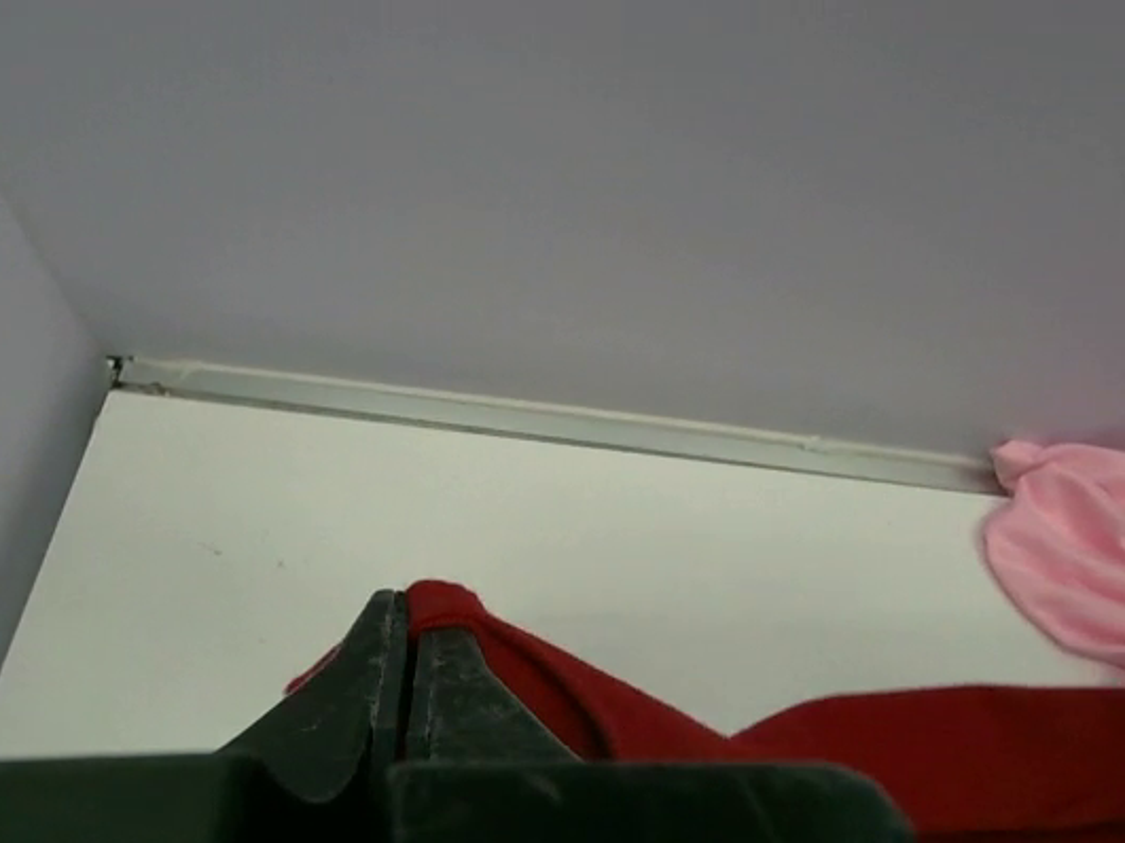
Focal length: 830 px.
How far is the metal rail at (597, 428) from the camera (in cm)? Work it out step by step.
True size ≈ 75.1 cm
Endpoints: (108, 370), (991, 475)
Size in the image = √((991 - 108)² + (475 - 370)²) = 889 px
Depth = focal length · true size / size in the image = 830 · 75.1 / 889 = 70.1 cm
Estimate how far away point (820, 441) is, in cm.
67.9
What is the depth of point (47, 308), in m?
0.644
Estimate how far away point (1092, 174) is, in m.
0.433
